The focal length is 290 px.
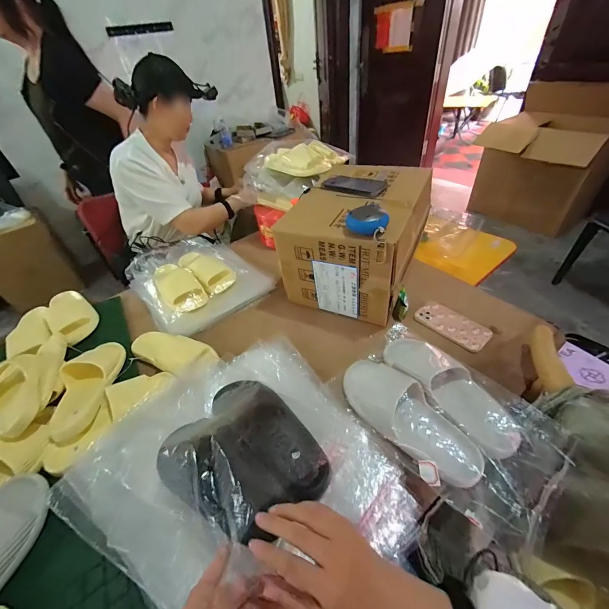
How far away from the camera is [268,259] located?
1.09m

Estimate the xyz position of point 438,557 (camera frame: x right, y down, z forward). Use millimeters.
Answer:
(228, 429, 488)

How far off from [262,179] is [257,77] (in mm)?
1804

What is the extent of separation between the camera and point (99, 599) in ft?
1.30

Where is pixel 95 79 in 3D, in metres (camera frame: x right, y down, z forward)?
(-0.819, -0.884, 1.127)

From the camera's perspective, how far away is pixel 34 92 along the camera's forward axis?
3.519 ft

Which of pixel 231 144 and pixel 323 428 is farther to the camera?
pixel 231 144

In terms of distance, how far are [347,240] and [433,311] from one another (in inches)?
11.71

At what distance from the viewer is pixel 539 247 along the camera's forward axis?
1594mm

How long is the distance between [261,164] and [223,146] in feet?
4.50

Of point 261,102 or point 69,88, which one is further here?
point 261,102

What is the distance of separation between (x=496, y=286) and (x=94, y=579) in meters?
2.08

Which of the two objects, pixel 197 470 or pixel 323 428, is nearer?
pixel 197 470

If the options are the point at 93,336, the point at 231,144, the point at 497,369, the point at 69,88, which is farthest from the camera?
the point at 231,144

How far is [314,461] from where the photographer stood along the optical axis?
0.45m

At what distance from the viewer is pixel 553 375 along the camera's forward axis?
1.709ft

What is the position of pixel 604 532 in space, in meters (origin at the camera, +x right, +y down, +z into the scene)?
(0.458, 0.348, 0.439)

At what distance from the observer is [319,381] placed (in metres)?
0.60

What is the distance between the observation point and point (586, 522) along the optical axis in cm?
45.6

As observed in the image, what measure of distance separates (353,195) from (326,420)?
0.50 m

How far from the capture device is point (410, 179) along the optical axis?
717mm

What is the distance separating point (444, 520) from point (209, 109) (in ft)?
8.42

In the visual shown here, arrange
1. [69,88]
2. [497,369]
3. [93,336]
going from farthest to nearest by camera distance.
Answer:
1. [69,88]
2. [93,336]
3. [497,369]
